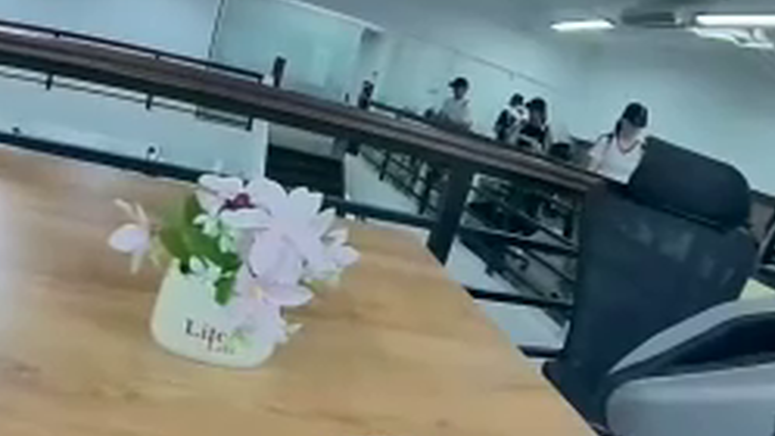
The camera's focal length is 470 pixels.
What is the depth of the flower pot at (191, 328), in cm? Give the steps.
Actual size: about 12.3 cm
Edges: (155, 300), (270, 357)
Size in the image = sqrt((270 - 155)^2 + (357 - 300)^2) = 128 px
Depth = focal length * actual size / size in the image = 470 * 12.3 / 128 = 45.2 cm
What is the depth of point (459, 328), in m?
0.671
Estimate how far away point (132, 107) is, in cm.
553.8
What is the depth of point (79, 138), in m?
5.033
